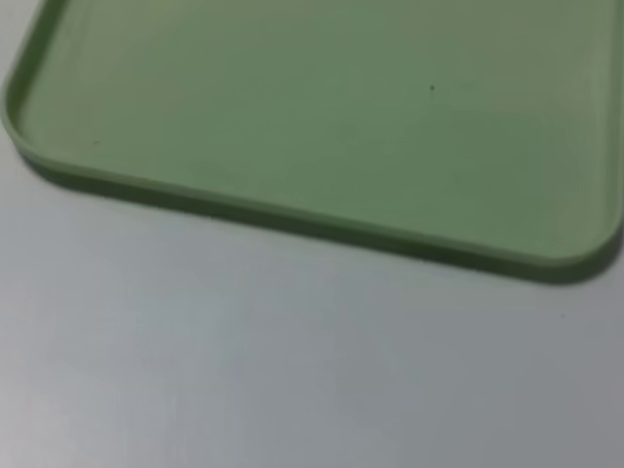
Question: From the camera, how far is the tray at column 336, row 62? Not visible? Then just say absent.
Answer: 0.465 m

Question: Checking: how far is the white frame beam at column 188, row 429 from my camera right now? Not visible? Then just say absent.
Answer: absent

